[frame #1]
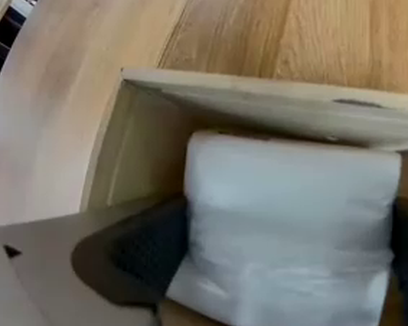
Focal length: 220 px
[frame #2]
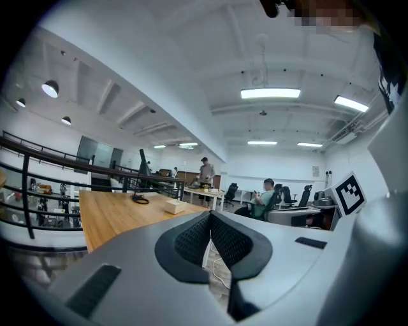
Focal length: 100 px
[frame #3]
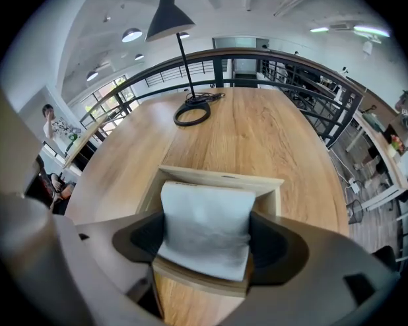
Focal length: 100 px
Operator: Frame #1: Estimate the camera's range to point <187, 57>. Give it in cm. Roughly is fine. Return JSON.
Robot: {"result_cm": 19}
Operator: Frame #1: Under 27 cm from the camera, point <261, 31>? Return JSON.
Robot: {"result": true}
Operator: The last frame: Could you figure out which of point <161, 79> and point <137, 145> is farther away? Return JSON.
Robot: {"result": "point <161, 79>"}
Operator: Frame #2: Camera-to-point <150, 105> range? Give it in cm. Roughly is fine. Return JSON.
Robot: {"result_cm": 142}
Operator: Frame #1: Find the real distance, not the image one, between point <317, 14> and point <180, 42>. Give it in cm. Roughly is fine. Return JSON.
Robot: {"result_cm": 13}
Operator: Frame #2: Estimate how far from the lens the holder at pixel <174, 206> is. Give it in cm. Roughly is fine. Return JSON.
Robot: {"result_cm": 73}
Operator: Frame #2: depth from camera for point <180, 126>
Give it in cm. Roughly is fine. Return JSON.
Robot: {"result_cm": 214}
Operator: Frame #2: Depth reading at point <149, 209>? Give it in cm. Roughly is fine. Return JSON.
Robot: {"result_cm": 71}
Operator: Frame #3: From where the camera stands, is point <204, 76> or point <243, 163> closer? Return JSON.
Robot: {"result": "point <243, 163>"}
